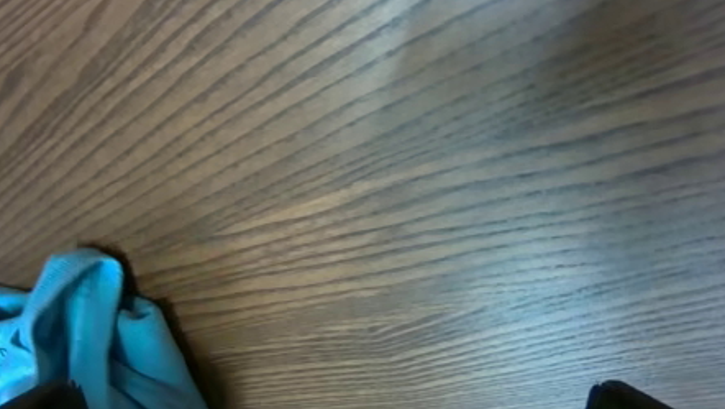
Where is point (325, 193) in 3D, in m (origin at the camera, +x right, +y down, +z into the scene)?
(-0.017, -0.005, 0.241)

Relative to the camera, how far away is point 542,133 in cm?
20.1

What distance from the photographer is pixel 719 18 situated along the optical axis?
171 mm

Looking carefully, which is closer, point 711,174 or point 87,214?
point 711,174

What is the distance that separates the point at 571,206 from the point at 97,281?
244 millimetres

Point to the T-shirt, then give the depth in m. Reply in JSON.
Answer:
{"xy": [104, 372], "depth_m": 0.281}

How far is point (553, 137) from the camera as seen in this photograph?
201mm

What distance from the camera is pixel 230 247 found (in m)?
0.273

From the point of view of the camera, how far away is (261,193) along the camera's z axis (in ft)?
0.826

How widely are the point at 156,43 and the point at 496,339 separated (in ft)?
0.670

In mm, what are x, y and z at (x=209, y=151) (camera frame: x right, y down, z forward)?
(-73, -25, 251)

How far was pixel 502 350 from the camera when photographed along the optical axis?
0.248 m

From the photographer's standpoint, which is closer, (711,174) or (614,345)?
(711,174)

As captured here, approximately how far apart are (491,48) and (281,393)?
8.80 inches

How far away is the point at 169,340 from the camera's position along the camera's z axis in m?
0.298

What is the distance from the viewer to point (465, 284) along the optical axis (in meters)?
0.239

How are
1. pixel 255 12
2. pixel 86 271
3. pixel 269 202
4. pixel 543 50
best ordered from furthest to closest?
1. pixel 86 271
2. pixel 269 202
3. pixel 255 12
4. pixel 543 50

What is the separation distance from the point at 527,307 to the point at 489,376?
45 mm
